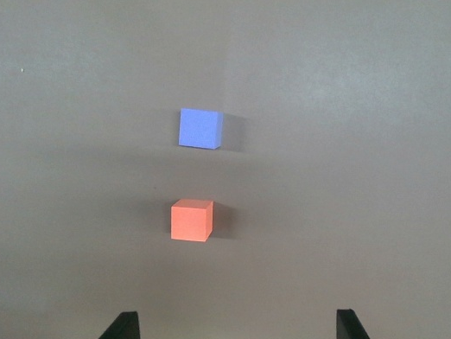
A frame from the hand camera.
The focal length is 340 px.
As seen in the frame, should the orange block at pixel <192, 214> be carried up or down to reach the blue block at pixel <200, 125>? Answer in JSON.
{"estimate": "up"}
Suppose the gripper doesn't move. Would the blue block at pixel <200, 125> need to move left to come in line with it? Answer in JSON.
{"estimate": false}
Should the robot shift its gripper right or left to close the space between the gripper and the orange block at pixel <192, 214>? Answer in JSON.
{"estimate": "left"}
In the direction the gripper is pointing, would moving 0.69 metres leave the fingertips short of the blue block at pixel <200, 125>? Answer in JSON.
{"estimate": false}
